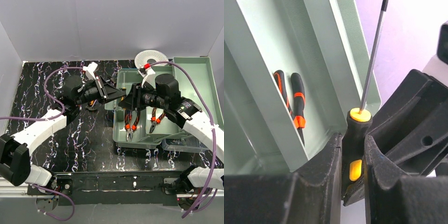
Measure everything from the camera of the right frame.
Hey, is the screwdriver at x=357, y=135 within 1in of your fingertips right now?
Yes.
